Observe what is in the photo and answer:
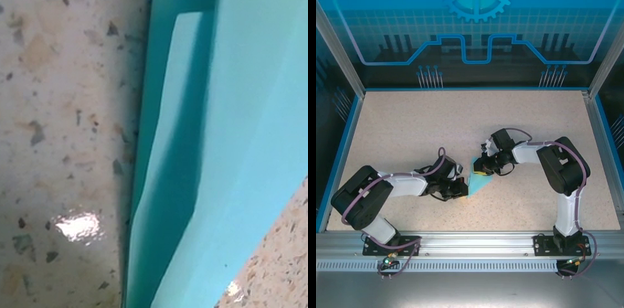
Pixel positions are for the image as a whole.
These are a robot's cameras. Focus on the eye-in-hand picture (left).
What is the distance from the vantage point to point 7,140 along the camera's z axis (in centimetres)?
6.2

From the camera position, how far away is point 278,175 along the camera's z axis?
111mm

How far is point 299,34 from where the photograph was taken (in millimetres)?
100

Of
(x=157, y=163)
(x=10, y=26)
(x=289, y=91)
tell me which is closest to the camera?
(x=10, y=26)

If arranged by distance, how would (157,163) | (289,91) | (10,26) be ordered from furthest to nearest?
(289,91)
(157,163)
(10,26)

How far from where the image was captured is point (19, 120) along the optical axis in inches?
2.47

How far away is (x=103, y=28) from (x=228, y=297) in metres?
0.08

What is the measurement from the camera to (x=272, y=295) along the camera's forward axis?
126mm

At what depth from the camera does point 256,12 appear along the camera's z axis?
3.47 inches

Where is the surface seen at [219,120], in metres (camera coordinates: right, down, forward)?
(0.013, -0.007, 0.089)

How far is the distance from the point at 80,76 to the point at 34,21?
1.1cm

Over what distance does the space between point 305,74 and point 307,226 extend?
4.8 cm

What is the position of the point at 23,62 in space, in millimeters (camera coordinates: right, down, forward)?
(-18, -13, 61)

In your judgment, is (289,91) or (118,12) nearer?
(118,12)

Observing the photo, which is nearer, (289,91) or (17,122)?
(17,122)

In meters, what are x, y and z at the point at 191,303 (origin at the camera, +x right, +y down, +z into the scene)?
(0.009, 0.035, 0.099)

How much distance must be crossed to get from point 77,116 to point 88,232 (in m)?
0.02

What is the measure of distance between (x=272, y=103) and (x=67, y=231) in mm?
56

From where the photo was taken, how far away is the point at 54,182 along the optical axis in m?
0.07

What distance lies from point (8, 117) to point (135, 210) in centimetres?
3.0

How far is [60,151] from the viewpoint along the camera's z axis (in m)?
0.07

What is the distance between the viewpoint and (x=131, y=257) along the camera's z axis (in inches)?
3.24
